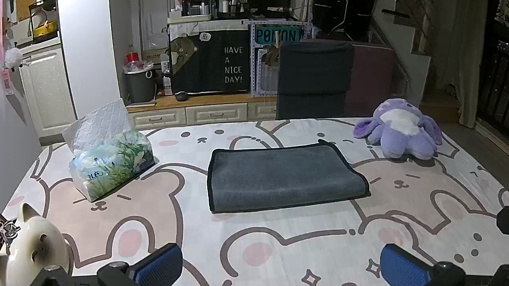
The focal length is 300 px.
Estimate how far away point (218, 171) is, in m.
0.602
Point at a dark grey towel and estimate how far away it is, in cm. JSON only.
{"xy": [314, 174], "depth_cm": 60.4}
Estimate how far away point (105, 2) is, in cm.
156.2
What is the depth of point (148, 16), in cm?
209.5
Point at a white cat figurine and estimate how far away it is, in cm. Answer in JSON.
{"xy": [39, 244], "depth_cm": 31.4}
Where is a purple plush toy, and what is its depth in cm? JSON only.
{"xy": [397, 125], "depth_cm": 70.2}
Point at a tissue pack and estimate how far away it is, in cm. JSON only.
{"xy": [124, 156], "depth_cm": 54.0}
